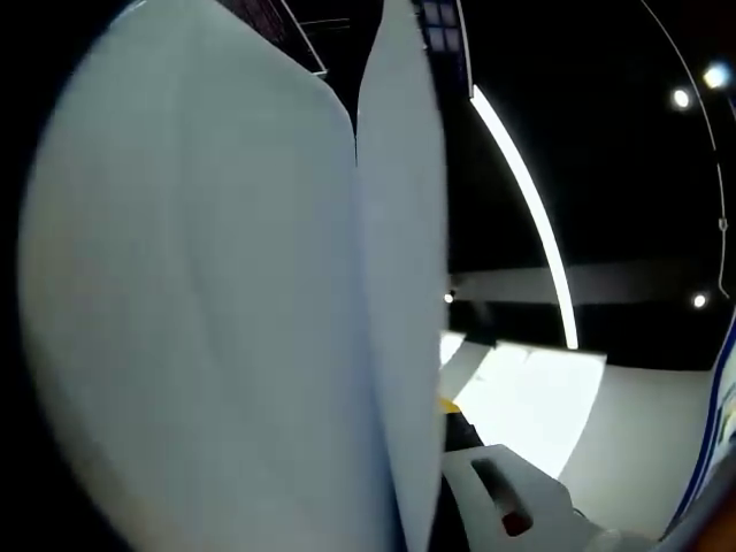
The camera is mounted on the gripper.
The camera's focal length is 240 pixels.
The range offset of pixel (x=496, y=416) beyond pixel (x=542, y=168) is 0.60 m.
Pixel (x=528, y=408) and pixel (x=535, y=183) differ in depth, and the closer of them is pixel (x=535, y=183).
The distance between the lens and pixel (x=559, y=401) is 1.95 m.
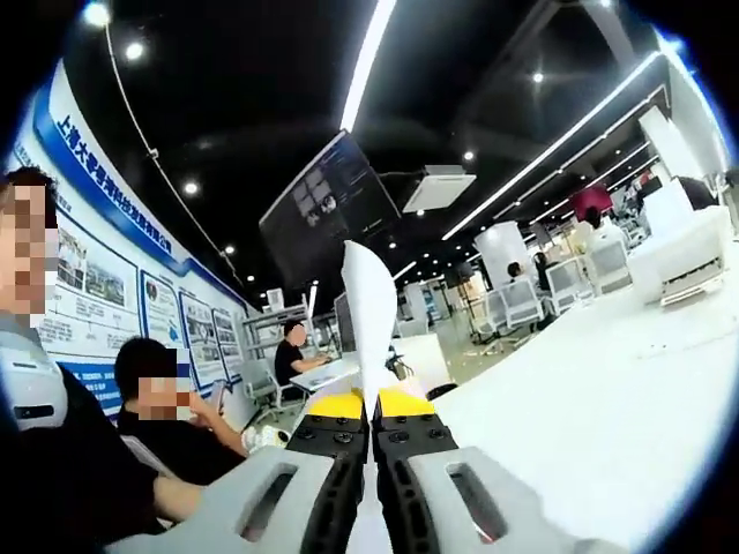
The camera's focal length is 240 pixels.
The range offset of pixel (x=394, y=130) beyond pixel (x=430, y=84) is 0.56 m.
Pixel (x=389, y=172) and pixel (x=184, y=201) differ in depth, and the closer of them is pixel (x=184, y=201).
The distance between the lens and pixel (x=199, y=360) is 2.07 m.
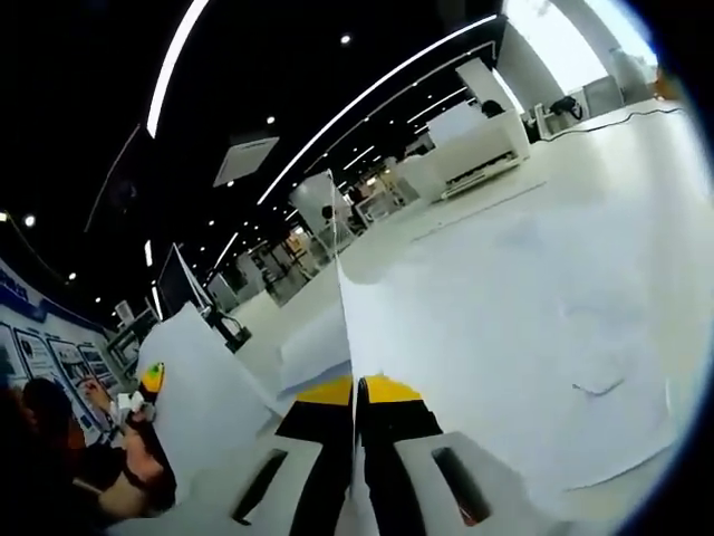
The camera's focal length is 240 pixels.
Pixel (x=288, y=324) and pixel (x=326, y=396) differ in depth, and the closer of them is pixel (x=326, y=396).
The distance between the lens and pixel (x=208, y=310) is 0.60 m.
